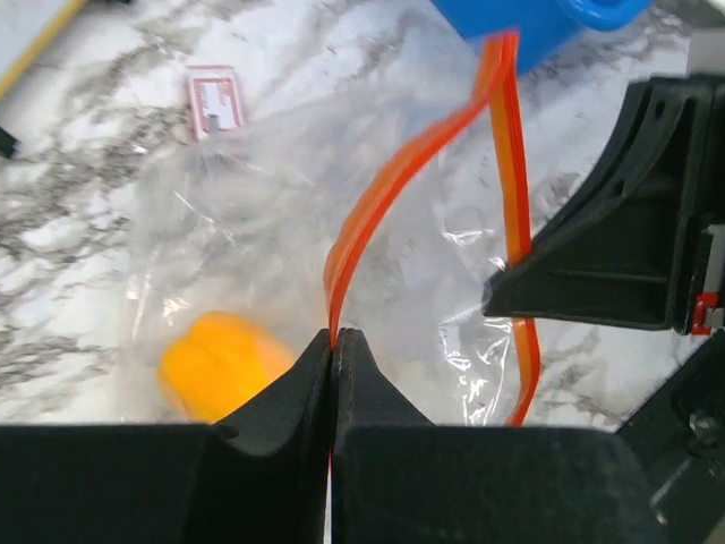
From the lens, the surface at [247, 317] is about 354 millimeters away.
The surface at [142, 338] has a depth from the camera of 330 millimeters.
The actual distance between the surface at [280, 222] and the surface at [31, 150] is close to 177 millimeters.
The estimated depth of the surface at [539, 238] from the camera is 229 millimeters.
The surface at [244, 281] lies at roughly 360 millimeters from the camera.
